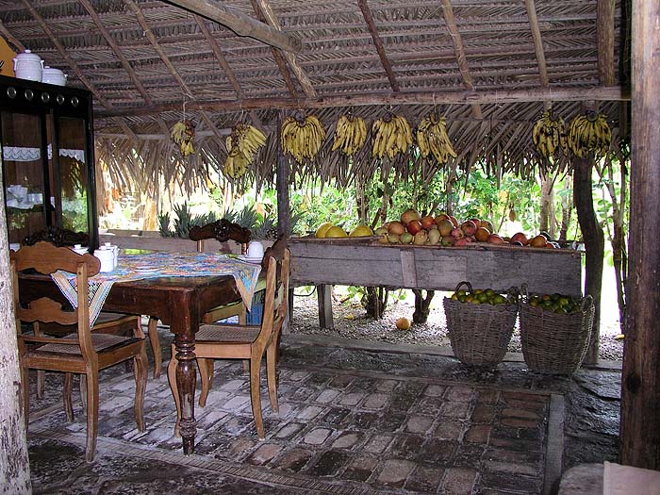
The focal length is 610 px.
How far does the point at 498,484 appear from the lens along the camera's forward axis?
2.91m

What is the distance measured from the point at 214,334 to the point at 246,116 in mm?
2988

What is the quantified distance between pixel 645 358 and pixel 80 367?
8.46 feet

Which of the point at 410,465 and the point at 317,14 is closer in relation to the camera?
the point at 410,465

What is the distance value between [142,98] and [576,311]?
4.43 meters

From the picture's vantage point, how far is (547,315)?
14.7ft

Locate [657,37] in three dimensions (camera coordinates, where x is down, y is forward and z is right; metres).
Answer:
(-0.70, 2.04, 1.08)

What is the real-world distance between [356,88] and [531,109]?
4.86 feet

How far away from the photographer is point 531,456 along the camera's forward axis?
3.20 metres

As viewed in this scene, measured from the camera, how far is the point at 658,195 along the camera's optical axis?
6.87 feet

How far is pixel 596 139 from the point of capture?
15.1 ft

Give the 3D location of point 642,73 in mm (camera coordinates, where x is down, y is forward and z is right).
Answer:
(-592, 2086, 1060)

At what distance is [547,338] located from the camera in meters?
4.48

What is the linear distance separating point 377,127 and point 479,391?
7.68ft

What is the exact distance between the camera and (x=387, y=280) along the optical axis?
5090 millimetres

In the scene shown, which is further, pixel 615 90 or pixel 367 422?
pixel 615 90

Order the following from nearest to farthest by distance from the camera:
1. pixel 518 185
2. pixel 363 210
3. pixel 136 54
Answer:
pixel 136 54 → pixel 363 210 → pixel 518 185

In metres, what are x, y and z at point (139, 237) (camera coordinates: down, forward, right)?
(-0.10, 6.16, -1.91)

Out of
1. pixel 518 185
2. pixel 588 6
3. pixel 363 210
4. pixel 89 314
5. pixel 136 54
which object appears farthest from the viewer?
pixel 518 185

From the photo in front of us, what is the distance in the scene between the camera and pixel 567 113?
16.6 ft

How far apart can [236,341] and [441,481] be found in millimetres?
1298

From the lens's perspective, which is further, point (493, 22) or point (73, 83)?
point (73, 83)

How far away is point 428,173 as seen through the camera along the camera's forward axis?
5.68 meters
